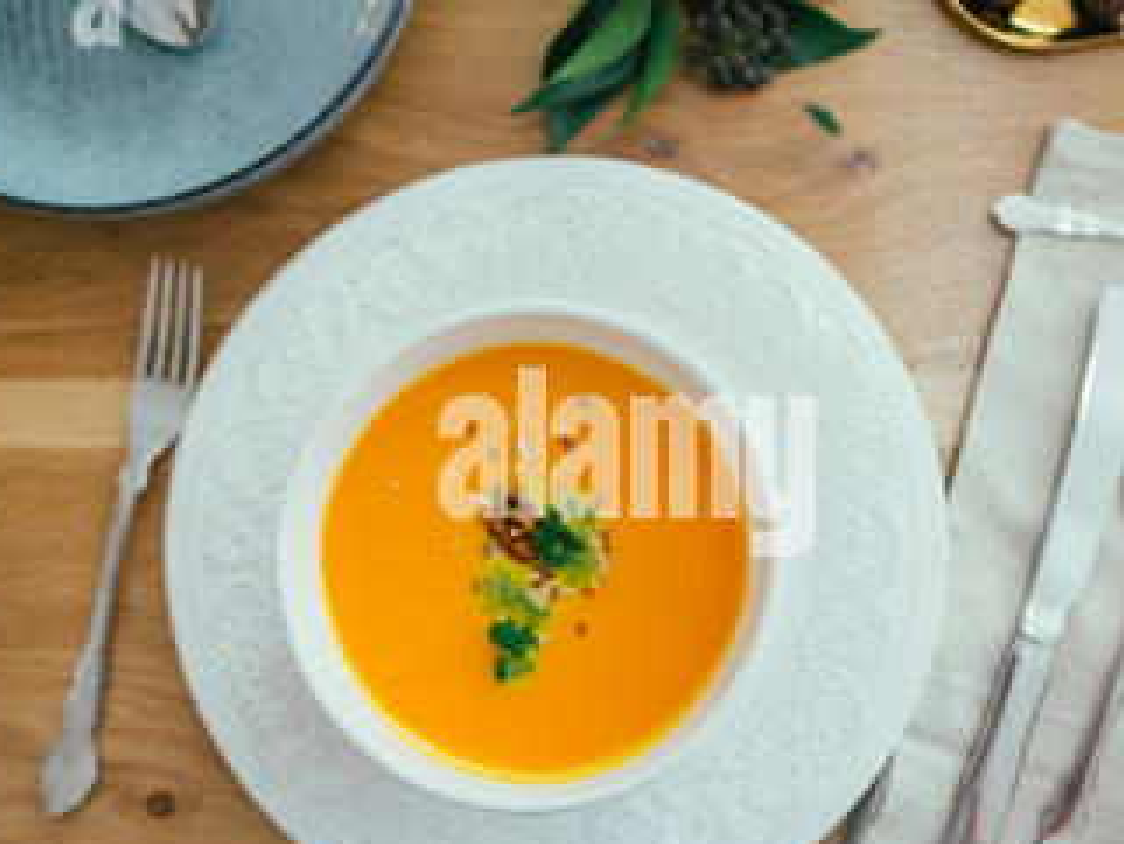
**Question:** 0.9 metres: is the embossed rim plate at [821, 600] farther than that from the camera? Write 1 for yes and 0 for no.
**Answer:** 0

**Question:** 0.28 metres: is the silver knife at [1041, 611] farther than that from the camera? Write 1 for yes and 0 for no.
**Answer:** 1

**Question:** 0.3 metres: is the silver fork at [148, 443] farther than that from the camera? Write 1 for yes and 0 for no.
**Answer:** 1

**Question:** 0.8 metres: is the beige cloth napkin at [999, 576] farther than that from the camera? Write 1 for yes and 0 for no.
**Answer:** 0

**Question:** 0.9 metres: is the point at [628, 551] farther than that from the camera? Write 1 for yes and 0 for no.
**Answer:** 0

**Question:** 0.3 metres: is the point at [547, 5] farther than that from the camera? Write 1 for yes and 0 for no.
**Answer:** 1

